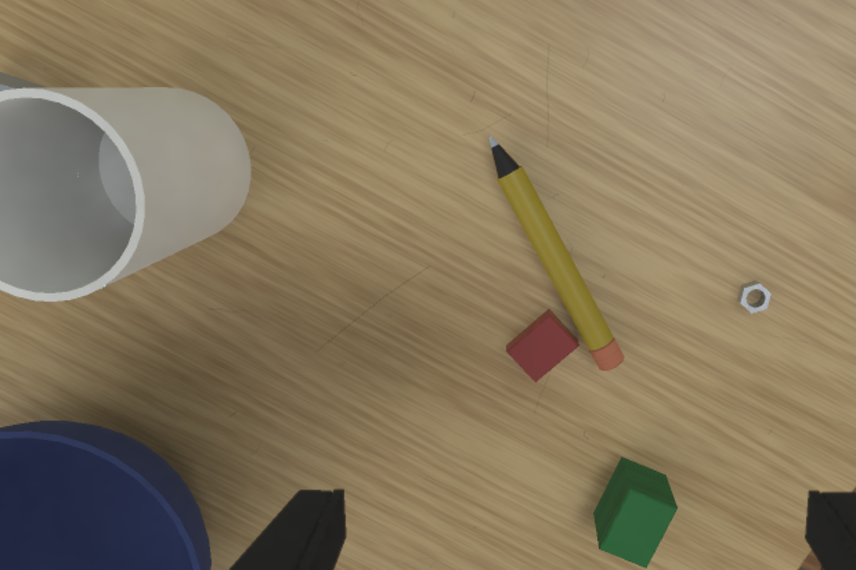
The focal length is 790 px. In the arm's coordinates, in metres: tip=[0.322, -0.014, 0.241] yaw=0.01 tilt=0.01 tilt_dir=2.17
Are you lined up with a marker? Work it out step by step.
Marker: at (556, 259)
Spot straight below the gripper: (546, 266)
Gap right in the picture ≈ 0.004 m
Gap up in the picture ≈ 0.003 m
Picture right, in the arm's axes = (cos(yaw), sin(yaw)) = (cos(0.01), sin(0.01)) = (1.000, 0.010)
Picture up, in the arm's axes = (-sin(yaw), cos(yaw)) = (-0.010, 1.000)
Move = gap right × picture right + gap up × picture up = 0.004 × (1.000, 0.010) + 0.003 × (-0.010, 1.000) = (0.004, 0.003) m
New position = tip + move = (0.322, -0.014) + (0.004, 0.003) = (0.326, -0.011) m
Distance to move = √(0.004² + 0.003²) = 0.005 m
Lined up (within 0.02 m)? 0.005 < 0.02, so yes
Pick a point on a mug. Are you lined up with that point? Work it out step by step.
Mug: at (75, 188)
Spot straight below the gripper: (546, 266)
Gap right in the picture ≈ -0.207 m
Gap up in the picture ≈ 0.038 m
Picture right, in the arm's axes = (cos(yaw), sin(yaw)) = (cos(0.01), sin(0.01)) = (1.000, 0.010)
Picture up, in the arm's axes = (-sin(yaw), cos(yaw)) = (-0.010, 1.000)
Move = gap right × picture right + gap up × picture up = -0.207 × (1.000, 0.010) + 0.038 × (-0.010, 1.000) = (-0.207, 0.036) m
New position = tip + move = (0.322, -0.014) + (-0.207, 0.036) = (0.115, 0.022) m
Distance to move = √((-0.207)² + 0.036²) = 0.210 m
Lined up (within 0.02 m)? 0.210 ≥ 0.02, so no
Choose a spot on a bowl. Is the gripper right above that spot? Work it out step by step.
Bowl: at (58, 504)
Spot straight below the gripper: (546, 266)
Gap right in the picture ≈ -0.245 m
Gap up in the picture ≈ -0.126 m
Picture right, in the arm's axes = (cos(yaw), sin(yaw)) = (cos(0.01), sin(0.01)) = (1.000, 0.010)
Picture up, in the arm's axes = (-sin(yaw), cos(yaw)) = (-0.010, 1.000)
Move = gap right × picture right + gap up × picture up = -0.245 × (1.000, 0.010) + (-0.126) × (-0.010, 1.000) = (-0.244, -0.128) m
New position = tip + move = (0.322, -0.014) + (-0.244, -0.128) = (0.078, -0.142) m
Distance to move = √((-0.244)² + (-0.128)²) = 0.276 m
Lined up (within 0.02 m)? 0.276 ≥ 0.02, so no
